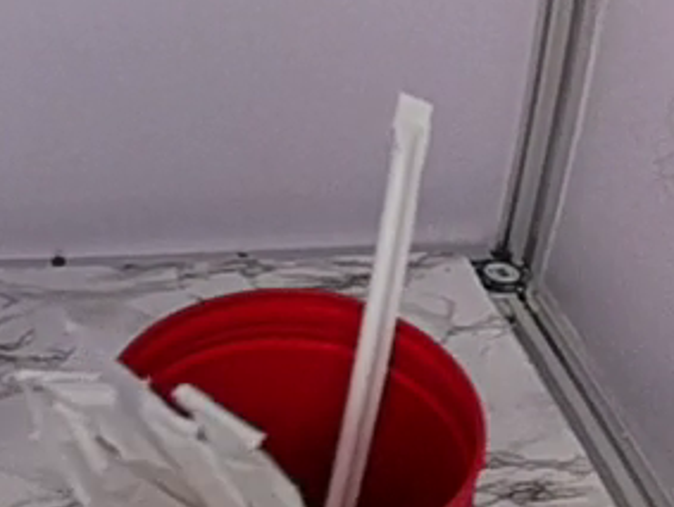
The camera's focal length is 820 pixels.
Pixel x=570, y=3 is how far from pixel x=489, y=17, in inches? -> Just about 2.3 inches.
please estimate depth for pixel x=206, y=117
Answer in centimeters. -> The camera is 53.7 centimeters from pixel x=206, y=117.
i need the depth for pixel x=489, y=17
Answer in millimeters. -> It's 544 millimeters away.
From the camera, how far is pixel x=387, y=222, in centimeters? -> Maybe 24.3 centimeters.
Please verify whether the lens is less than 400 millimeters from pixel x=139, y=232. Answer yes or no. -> no
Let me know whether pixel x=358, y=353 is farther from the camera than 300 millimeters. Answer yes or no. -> no
